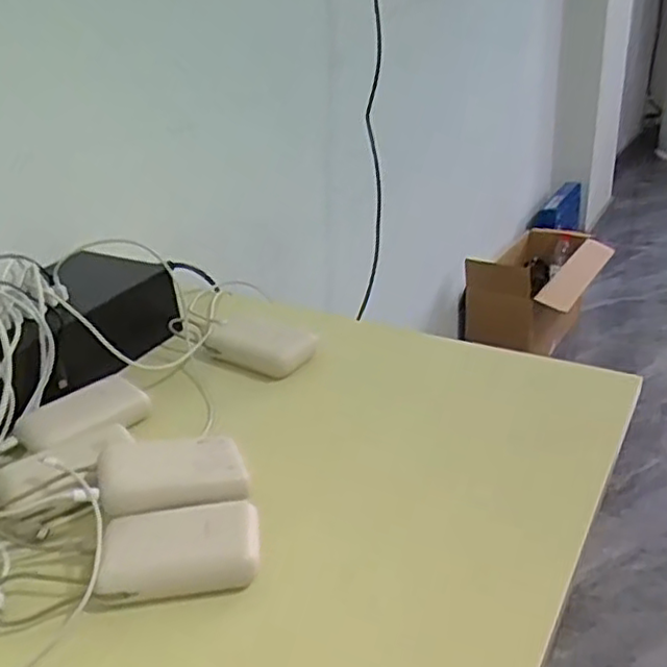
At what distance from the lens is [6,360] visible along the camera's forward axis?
56.6 cm

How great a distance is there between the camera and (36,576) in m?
0.449

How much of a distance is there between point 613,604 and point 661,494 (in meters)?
0.345

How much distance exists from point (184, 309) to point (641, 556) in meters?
1.078

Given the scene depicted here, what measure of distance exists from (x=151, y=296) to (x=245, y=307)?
0.114 meters

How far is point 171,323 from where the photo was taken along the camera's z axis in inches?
29.31

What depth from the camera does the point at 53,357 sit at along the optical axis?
0.616 meters

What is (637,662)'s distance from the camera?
117.8 cm

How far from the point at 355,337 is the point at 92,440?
270 millimetres

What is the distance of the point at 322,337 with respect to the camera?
68.3 cm

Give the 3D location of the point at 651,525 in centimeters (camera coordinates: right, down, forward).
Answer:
(65.7, 39.7, 143.7)

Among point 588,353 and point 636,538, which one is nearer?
point 636,538

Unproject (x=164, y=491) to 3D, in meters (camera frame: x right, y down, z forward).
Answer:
(-0.117, 0.109, 0.481)

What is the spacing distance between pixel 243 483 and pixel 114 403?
0.168m

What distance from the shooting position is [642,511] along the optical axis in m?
1.474

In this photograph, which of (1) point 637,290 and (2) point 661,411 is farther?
(1) point 637,290

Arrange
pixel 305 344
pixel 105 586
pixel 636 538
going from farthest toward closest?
pixel 636 538 > pixel 305 344 > pixel 105 586

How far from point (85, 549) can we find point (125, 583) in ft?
0.191

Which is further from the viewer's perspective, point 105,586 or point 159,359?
point 159,359

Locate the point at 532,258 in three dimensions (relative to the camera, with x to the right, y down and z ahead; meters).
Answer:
(0.633, -0.238, 2.222)

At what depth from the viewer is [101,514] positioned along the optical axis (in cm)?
46.3

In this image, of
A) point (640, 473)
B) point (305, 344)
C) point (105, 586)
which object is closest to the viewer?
point (105, 586)

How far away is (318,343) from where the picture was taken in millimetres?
681
